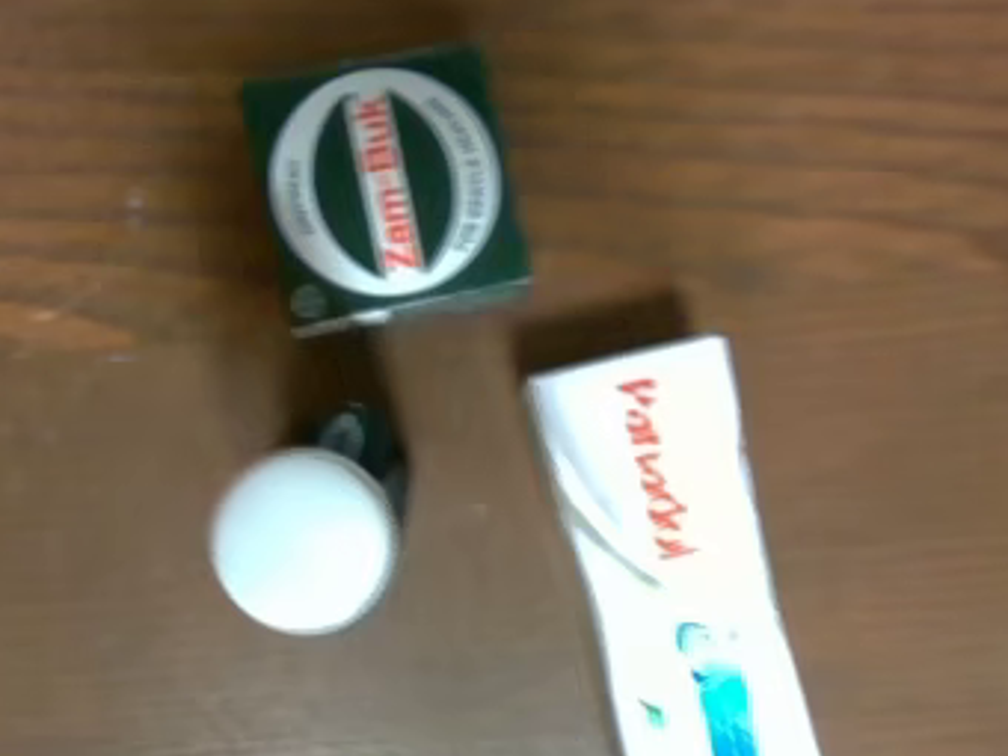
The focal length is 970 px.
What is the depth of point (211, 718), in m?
0.27
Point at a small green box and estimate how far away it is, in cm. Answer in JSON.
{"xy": [378, 146], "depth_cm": 23.7}
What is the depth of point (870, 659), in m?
0.28
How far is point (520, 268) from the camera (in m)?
0.24
